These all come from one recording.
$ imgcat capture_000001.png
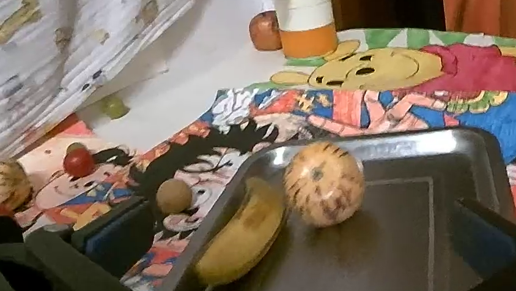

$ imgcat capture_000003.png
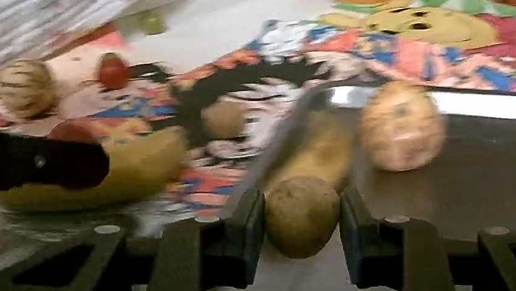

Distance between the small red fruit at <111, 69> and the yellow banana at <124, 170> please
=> Approx. 0.173 metres.
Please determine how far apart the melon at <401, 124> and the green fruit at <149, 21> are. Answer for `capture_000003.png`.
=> Approx. 0.357 metres.
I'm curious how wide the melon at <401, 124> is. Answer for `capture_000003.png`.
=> Approx. 0.049 metres.
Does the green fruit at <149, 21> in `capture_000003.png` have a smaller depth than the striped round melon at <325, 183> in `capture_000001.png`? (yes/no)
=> No.
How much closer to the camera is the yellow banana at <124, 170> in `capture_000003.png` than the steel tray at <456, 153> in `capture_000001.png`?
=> 0.091 metres.
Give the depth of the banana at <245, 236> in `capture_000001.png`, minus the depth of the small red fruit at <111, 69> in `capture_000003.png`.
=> -0.125 metres.
